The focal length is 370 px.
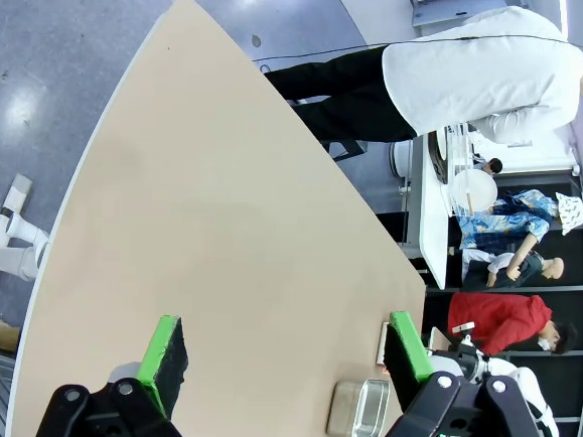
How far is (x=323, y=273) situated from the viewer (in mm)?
579

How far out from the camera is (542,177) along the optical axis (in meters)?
4.30

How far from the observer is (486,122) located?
102.8 centimetres

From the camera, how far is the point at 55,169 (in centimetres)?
92.5

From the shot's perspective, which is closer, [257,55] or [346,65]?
[346,65]

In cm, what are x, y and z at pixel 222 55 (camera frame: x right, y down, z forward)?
(-8.1, -19.2, 39.9)

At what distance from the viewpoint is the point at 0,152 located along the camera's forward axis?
0.77 m

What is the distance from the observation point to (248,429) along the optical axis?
0.40 metres

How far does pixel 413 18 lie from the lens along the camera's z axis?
129.75 inches

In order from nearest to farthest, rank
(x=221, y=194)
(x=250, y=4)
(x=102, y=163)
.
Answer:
(x=102, y=163)
(x=221, y=194)
(x=250, y=4)

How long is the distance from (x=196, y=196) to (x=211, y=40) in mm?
186

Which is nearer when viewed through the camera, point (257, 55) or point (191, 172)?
point (191, 172)

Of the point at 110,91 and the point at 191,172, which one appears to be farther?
the point at 110,91

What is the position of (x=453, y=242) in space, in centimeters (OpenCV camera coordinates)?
(92.2, 13.2, 194.1)

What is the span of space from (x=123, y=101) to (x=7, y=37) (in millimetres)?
939

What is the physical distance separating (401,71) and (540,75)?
1.409ft

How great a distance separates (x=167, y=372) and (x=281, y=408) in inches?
16.16

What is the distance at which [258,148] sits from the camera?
0.45m

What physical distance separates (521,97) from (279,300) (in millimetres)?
929

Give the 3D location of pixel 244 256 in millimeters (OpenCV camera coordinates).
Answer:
(-54, 43, 416)

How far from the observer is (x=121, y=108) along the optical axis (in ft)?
0.94

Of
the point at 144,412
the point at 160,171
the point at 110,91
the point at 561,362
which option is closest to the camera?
the point at 144,412

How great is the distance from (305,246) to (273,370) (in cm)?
18.4
